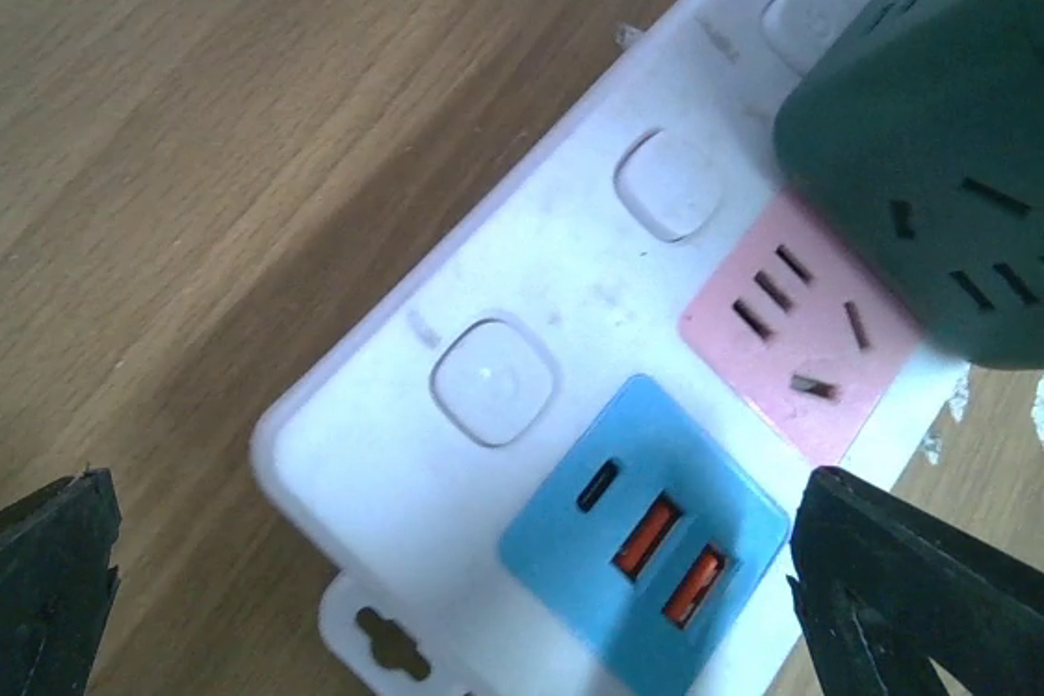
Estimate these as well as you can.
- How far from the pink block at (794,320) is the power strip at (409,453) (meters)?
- The estimated distance from the pink block at (794,320) to the power strip at (409,453) is 0.064 metres.
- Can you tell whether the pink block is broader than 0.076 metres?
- No.
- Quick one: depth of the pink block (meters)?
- The photo places the pink block at a depth of 0.114 metres.
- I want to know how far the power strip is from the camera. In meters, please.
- The power strip has a depth from the camera of 0.096 metres.
